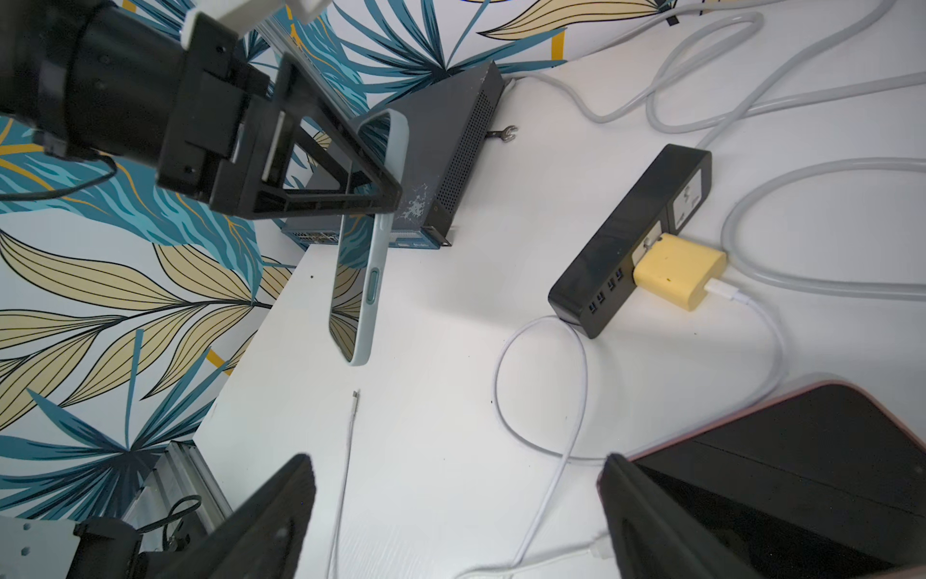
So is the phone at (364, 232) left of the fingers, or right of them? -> Left
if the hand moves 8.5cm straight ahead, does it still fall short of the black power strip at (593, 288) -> Yes
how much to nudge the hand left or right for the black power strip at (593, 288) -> Right: 10.1cm
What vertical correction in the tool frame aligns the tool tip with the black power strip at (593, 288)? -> Down: 2.2cm
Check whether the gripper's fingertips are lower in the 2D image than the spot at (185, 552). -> No
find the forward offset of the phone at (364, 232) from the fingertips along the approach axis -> Approximately 13.6cm
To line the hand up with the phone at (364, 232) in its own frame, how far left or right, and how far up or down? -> Left: 5.9cm, then up: 2.4cm
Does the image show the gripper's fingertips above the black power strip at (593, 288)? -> No
